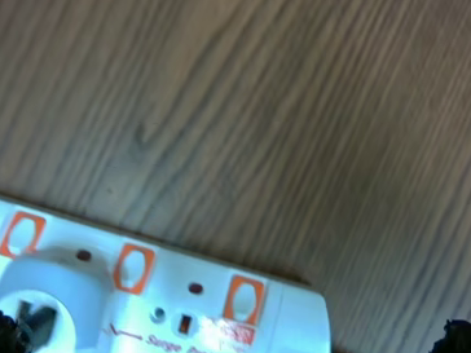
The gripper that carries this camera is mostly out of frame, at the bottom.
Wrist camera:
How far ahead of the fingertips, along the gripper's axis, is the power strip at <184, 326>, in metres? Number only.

0.076

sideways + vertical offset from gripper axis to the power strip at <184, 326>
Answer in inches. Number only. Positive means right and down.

-1.0, 2.6

